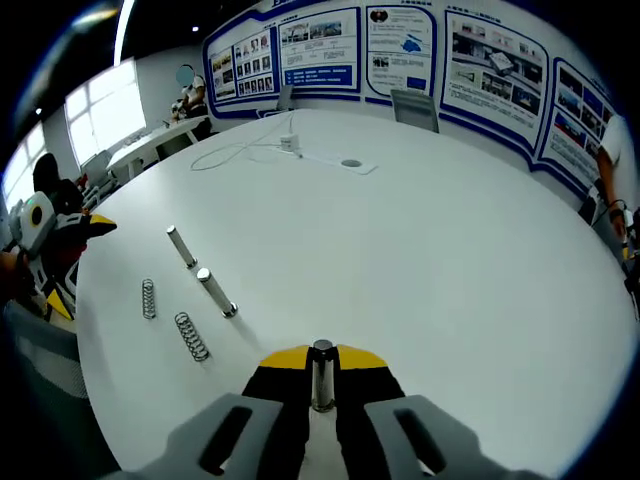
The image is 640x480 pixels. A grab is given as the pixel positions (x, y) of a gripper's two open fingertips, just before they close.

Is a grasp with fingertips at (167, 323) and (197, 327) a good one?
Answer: Yes

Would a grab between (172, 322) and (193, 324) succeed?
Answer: Yes

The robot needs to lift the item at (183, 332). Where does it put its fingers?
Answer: [[168, 327], [199, 319]]

